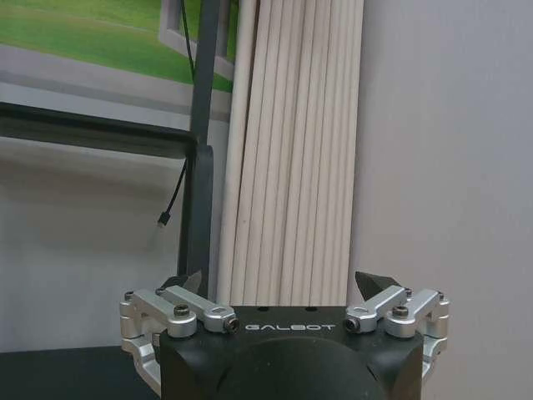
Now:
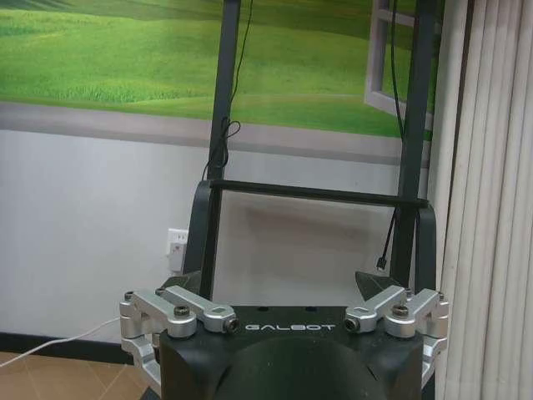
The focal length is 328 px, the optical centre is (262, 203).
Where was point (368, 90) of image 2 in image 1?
[163, 27]
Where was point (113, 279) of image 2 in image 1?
out of view
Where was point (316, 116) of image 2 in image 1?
[97, 47]
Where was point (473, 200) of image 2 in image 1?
[265, 151]
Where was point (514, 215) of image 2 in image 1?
[303, 166]
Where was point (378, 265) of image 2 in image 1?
[159, 221]
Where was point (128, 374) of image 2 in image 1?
out of view
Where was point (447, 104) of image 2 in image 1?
[240, 47]
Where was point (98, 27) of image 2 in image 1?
out of view
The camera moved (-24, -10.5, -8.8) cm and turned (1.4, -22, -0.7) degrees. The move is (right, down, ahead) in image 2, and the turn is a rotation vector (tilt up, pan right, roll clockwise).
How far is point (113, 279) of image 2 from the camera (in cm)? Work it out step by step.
Match in image 1: out of view, so can't triangulate
Depth ≈ 101.4 cm
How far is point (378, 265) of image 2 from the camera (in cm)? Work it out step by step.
Match in image 1: (159, 221)
Lens distortion: small
With the camera's turn undone = (159, 221) rotated by (-1.4, 22, 0.7) degrees = (288, 228)
Parallax in x = 288 - 378 = -90 px
Pixels from centre = 288 - 262 = 26 px
Depth = (focal length * move right - pixels from centre * move ahead) / parallax = (328 * (-24) - 26 * (-8.8)) / (-90) = (-7872 - (-228.8)) / (-90) = -7643.2 / (-90) = 84.9 cm
